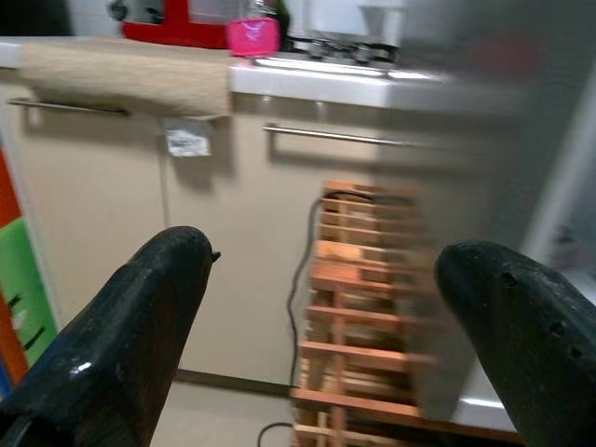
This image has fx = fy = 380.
### Guess how far the spot at pixel x=296, y=250 is from the lens.
Approximately 69.0 centimeters

### Give me the depth of the spot at pixel x=236, y=119.
Approximately 59.8 centimeters

### Please tell me the depth of the spot at pixel x=116, y=346 as seen from the camera.
Approximately 5.8 centimeters

### How far away from the viewer does the spot at pixel x=171, y=367 sit?
Approximately 7.8 centimeters

### I'd like to know the distance between the spot at pixel x=171, y=367 and the spot at pixel x=192, y=299.
Approximately 1.6 centimeters

